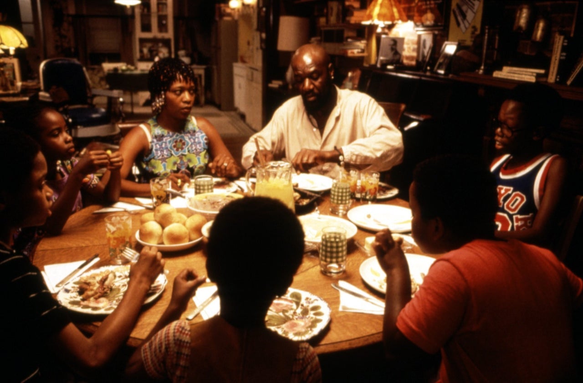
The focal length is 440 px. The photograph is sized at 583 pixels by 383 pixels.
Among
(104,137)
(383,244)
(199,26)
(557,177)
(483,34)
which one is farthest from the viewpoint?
(199,26)

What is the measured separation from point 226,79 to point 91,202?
918 centimetres

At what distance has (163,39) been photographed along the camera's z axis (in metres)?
11.4

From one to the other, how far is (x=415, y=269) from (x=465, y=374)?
1.56ft

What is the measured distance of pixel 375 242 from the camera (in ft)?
4.17

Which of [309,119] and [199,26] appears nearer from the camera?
[309,119]

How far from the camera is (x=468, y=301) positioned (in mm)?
986

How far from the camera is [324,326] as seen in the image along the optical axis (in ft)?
3.72

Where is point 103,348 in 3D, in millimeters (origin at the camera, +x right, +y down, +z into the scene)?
(-451, 377, 1062)

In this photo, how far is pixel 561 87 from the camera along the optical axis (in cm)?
260

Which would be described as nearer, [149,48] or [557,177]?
[557,177]

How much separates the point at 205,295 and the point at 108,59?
40.7 feet

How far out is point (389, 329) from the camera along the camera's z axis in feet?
3.54

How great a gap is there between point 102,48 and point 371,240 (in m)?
12.3

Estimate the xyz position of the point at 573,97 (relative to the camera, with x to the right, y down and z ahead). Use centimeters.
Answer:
(162, -54, 254)

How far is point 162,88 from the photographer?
2.50 m

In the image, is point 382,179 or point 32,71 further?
point 32,71

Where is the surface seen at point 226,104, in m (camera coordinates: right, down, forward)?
(-1.62, -2.17, 11.06)

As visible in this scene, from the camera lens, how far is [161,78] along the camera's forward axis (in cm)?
248

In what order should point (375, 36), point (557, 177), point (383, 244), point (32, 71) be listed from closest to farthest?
point (383, 244), point (557, 177), point (375, 36), point (32, 71)

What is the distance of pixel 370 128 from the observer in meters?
2.79

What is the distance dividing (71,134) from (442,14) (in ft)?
16.0

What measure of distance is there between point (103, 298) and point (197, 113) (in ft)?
31.7
